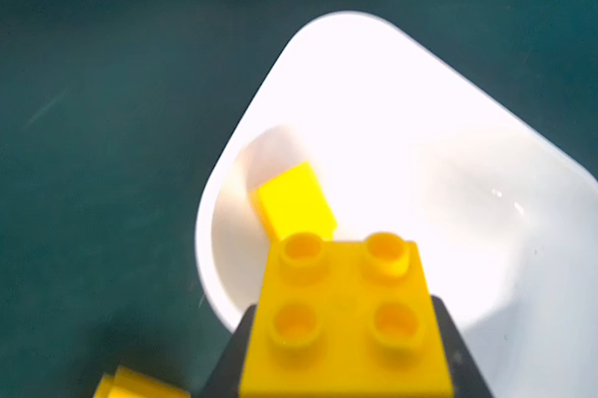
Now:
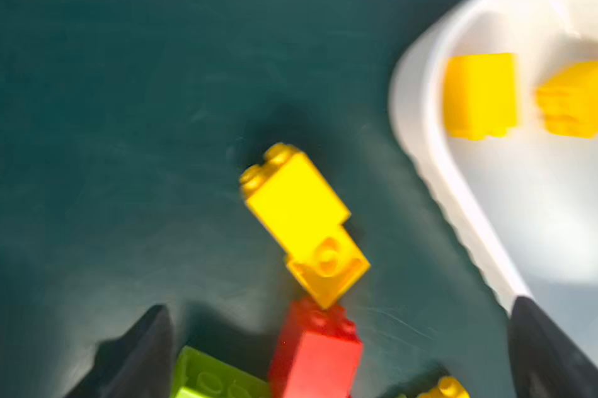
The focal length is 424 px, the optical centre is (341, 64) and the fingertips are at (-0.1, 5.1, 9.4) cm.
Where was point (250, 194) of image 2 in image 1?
out of view
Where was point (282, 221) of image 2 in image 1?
out of view
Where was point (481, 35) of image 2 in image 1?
[285, 150]
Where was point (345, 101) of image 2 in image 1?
[167, 288]
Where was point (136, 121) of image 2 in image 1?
out of view
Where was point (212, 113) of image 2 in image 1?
[15, 389]
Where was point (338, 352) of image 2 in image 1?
out of view
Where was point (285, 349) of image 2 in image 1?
out of view
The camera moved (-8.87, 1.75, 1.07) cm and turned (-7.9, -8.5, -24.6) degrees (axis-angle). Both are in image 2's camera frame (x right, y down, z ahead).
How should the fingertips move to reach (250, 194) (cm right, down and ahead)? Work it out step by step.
In image 1: out of view, so can't triangulate
Depth ≈ 19.2 cm
Right of the camera ≈ -4.1 cm
Down from the camera ≈ 5.5 cm
Offset = (right, down, depth) - fingertips = (-4.1, 5.5, 19.2) - (-0.1, 5.1, 9.4) = (-4.0, 0.4, 9.8) cm
Between the fingers? no
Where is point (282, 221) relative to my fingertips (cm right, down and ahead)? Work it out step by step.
In image 1: out of view, so can't triangulate
Depth ≈ 19.4 cm
Right of the camera ≈ -2.7 cm
Down from the camera ≈ 6.7 cm
Offset = (right, down, depth) - fingertips = (-2.7, 6.7, 19.4) - (-0.1, 5.1, 9.4) = (-2.6, 1.6, 10.0) cm
Between the fingers? no
